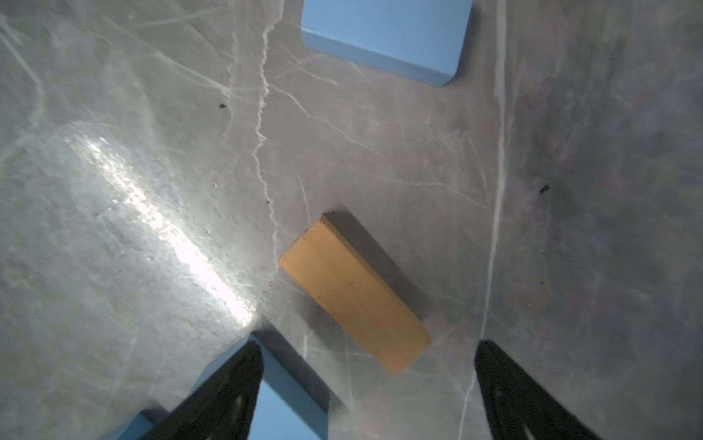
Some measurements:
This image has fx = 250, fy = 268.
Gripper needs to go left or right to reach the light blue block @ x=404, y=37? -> The answer is right.
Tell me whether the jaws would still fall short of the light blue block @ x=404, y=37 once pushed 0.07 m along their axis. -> No.
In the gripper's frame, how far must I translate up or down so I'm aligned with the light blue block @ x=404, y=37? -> Shift 0.103 m up.
